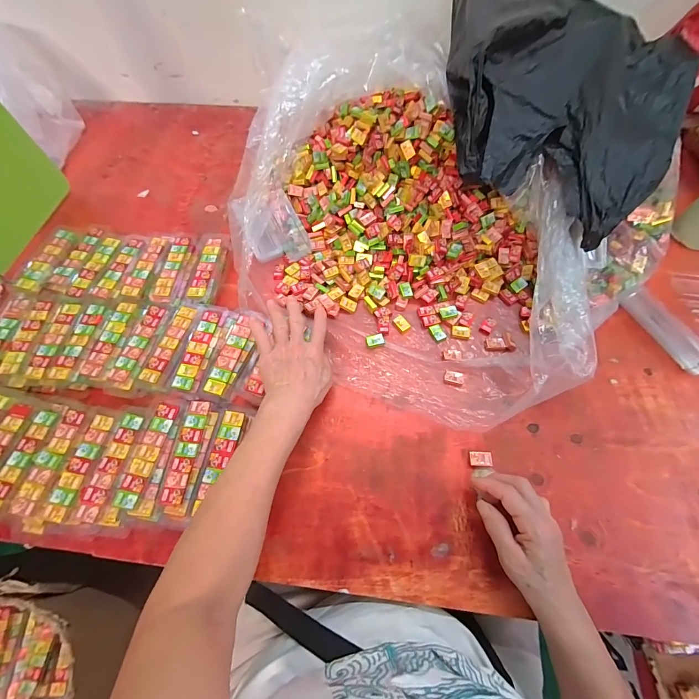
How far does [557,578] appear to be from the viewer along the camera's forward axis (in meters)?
0.302

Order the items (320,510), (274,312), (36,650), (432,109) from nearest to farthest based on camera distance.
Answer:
(320,510), (274,312), (432,109), (36,650)

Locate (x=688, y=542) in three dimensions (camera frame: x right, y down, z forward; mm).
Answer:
(373, 213, 364)

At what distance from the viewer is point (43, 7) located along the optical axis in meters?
0.680

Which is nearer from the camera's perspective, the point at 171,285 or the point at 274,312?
the point at 274,312

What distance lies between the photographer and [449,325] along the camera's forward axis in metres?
0.489

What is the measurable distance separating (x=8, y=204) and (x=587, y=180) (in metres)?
0.907

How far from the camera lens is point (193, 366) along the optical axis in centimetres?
44.5

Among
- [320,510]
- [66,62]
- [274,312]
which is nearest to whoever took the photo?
[320,510]

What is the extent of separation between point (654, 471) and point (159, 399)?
0.623 m

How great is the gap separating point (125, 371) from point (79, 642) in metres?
0.312

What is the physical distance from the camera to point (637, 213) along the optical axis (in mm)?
503

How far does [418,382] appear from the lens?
18.00 inches

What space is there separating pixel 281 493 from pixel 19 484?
303mm

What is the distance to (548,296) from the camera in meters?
0.425

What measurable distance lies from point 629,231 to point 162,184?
84.0cm

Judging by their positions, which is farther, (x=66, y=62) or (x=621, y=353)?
(x=66, y=62)

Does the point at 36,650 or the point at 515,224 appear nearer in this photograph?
the point at 515,224

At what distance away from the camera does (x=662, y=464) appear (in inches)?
15.81

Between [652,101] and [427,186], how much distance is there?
313mm

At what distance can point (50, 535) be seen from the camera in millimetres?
379

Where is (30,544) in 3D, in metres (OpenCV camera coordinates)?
(-0.370, 0.226, 0.384)

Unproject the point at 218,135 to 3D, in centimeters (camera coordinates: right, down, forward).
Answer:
(-29.3, -47.8, 73.9)
